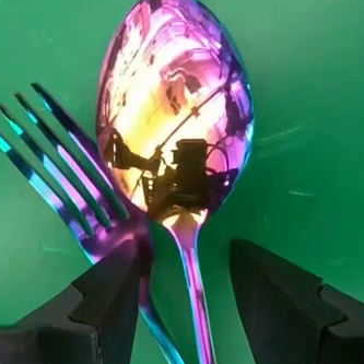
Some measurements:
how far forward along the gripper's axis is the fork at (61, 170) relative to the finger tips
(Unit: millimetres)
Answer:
11 mm
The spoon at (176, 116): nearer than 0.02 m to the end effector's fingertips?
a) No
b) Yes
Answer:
a)
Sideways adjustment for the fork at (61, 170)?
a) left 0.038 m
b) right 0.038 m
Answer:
a)
